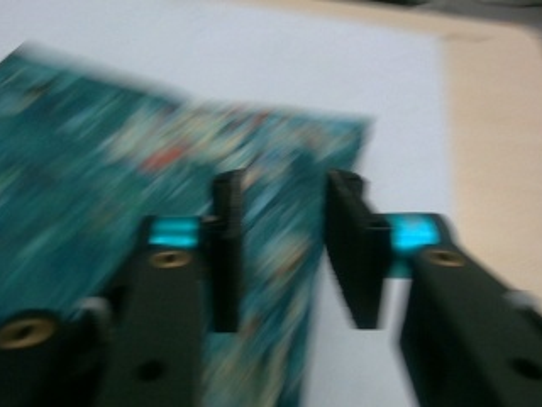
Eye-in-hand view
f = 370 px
Question: Compare pixel [176, 136] with pixel [519, 165]: which one is closer to the camera?
Answer: pixel [176, 136]

Question: distance pixel [519, 165] and pixel [417, 87]
(Unit: centimeters)
Answer: roughly 8.7 cm

Question: What distance separates the cloth at pixel [60, 211] from the camera? (Unit: centimeters)
Answer: roughly 17.6 cm

Question: For my depth test, please say which of pixel [417, 87] and pixel [73, 185] is the farther object.
Answer: pixel [417, 87]

Question: Is pixel [199, 223] out past 4.3 cm from the camera? True or false?
Answer: true

Question: Please tell me whether pixel [70, 202] or pixel [337, 214] is farther from the camera.
Answer: pixel [70, 202]

